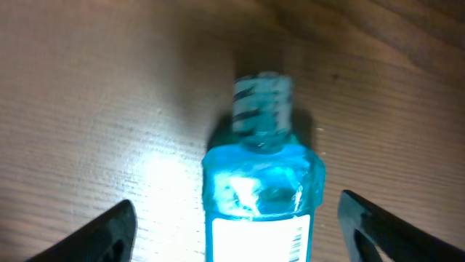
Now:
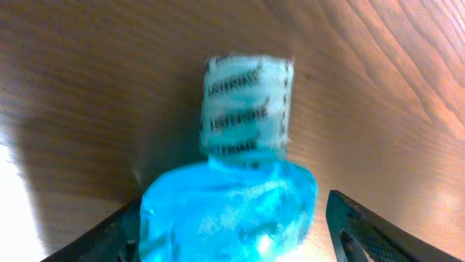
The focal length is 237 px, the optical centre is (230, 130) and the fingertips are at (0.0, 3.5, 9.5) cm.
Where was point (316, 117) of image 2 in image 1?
[348, 109]
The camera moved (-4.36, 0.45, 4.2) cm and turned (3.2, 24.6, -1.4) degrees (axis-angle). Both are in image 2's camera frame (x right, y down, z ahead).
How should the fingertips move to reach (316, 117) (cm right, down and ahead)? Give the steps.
In image 1: (348, 109)
Lens distortion: small
With the camera's turn undone = (348, 109) rotated by (-3.2, -24.6, 1.4) degrees = (238, 125)
Shift in x = 238 - 316 = -78 px
Pixels from centre = 238 - 230 = 8 px
Depth = (focal length · move right - pixels from centre · move ahead) / shift = (237 · (-4.36) - 8 · 4.2) / (-78) = (-1033.32 - 33.6) / (-78) = -1066.92 / (-78) = 13.7 cm
Right of the camera = (x - centre x) · depth / focal length = (316 - 230) · 13.7 / 237 = 5.0 cm
Down from the camera = (y - centre y) · depth / focal length = (117 - 130) · 13.7 / 237 = -0.8 cm
From the fingertips = (right, down, depth) - fingertips = (5.0, -0.8, 13.7) - (0.0, 3.5, 9.5) = (5.0, -4.3, 4.2) cm
Between the fingers? no
